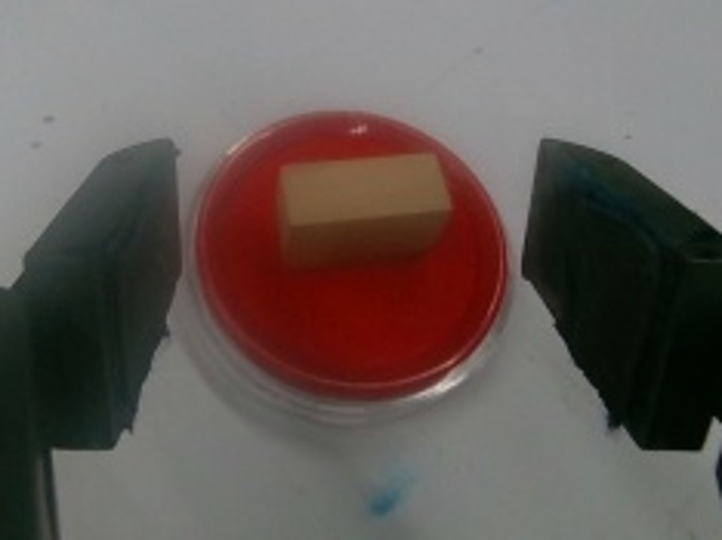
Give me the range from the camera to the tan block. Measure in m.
0.140

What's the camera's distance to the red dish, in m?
0.151

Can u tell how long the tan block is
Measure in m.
0.037

